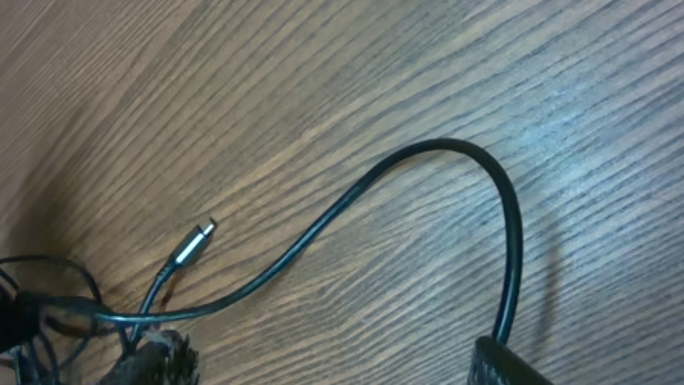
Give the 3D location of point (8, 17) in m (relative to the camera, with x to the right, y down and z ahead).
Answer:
(-0.275, -0.144, 0.399)

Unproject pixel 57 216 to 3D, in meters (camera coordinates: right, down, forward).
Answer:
(-0.200, 0.017, 0.345)

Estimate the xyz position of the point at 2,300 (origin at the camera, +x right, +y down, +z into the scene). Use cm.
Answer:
(-19.2, 6.1, 27.8)

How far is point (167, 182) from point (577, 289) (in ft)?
0.744

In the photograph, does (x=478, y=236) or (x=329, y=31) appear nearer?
(x=478, y=236)

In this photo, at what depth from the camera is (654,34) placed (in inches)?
7.32

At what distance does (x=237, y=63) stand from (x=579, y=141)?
0.183 meters

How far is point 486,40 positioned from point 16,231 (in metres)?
0.354

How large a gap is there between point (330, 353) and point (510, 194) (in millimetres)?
111

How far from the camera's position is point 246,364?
0.260 meters

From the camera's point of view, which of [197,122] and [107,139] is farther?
[107,139]

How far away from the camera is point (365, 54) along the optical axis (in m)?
0.242

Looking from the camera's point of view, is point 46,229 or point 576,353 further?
point 46,229

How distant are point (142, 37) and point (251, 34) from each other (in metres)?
0.091

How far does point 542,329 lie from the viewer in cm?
19.6

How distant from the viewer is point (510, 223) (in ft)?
0.666

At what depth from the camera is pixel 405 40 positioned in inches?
9.17

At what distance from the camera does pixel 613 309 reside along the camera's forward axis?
18.6 centimetres

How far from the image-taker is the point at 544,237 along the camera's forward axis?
19.9 cm

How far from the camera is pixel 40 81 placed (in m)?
0.368

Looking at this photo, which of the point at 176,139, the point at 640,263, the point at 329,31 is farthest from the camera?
the point at 176,139

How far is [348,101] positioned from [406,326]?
110 mm

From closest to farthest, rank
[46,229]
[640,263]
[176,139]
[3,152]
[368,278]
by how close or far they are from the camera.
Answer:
[640,263], [368,278], [176,139], [46,229], [3,152]
